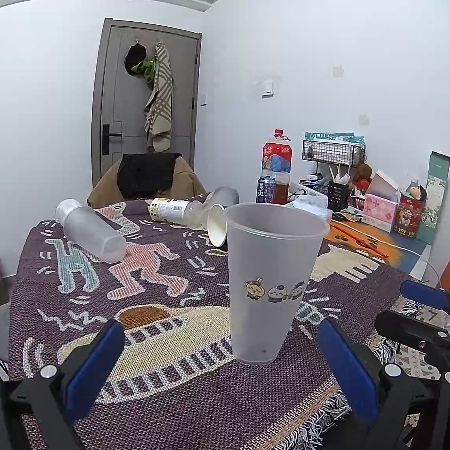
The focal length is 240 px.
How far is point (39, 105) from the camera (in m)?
1.109
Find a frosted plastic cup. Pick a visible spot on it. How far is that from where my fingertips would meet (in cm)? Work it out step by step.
Where the fingertips would meet: at (219, 316), depth ~ 13.1 cm
Frosted plastic cup: at (273, 242), depth ~ 16.1 cm
Forward = object depth - fingertip depth = 16.1 - 13.1 = 3.0 cm
Right of the fingertips ~ 3.7 cm
Down from the fingertips ~ -4.2 cm
Distance = sqrt(forward**2 + right**2 + down**2) = sqrt(3.0**2 + 3.7**2 + (-4.2)**2) = 6.4 cm
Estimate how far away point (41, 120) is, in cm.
117.6
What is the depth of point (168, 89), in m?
1.553
